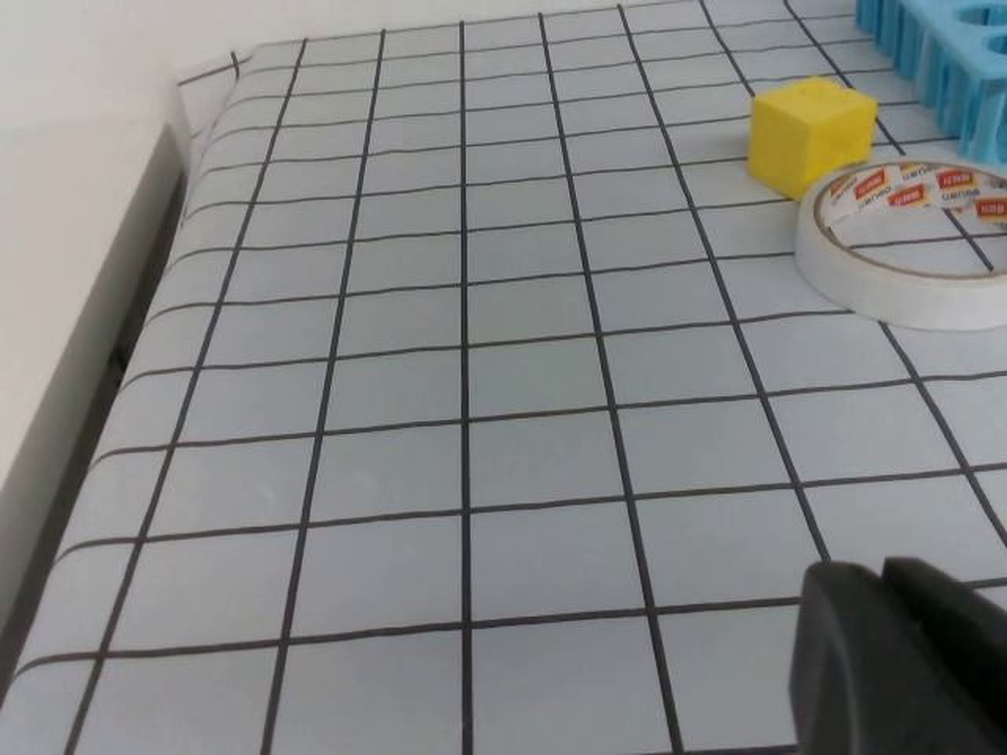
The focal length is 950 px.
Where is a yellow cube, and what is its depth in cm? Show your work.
Position in the image: (809, 132)
Opposite edges: (751, 136), (870, 143)
Span in pixels = √((870 − 751)² + (143 − 136)²) = 119 px
True span ≈ 4.9 cm
Depth = focal length × true span / span in pixels = 950 × 4.9 / 119 = 39.1 cm
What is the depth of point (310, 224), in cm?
43.4
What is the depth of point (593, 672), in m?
0.243
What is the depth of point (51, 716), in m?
0.246
